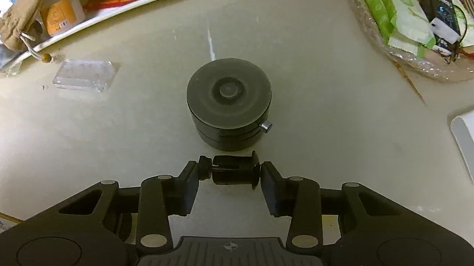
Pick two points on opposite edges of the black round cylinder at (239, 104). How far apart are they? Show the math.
Actual size ≈ 5.5 cm
Edge pixels: (187, 104), (270, 104)
Apparent size = 270 - 187 = 83 px
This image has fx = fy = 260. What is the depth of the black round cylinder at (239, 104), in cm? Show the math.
Depth = focal length · actual size / apparent size = 260 · 5.5 / 83 = 17.2 cm
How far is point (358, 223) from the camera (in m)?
0.06
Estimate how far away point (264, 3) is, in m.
0.29
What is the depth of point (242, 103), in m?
0.17
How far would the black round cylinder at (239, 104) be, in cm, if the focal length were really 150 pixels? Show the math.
Depth = focal length · actual size / apparent size = 150 · 5.5 / 83 = 9.9 cm
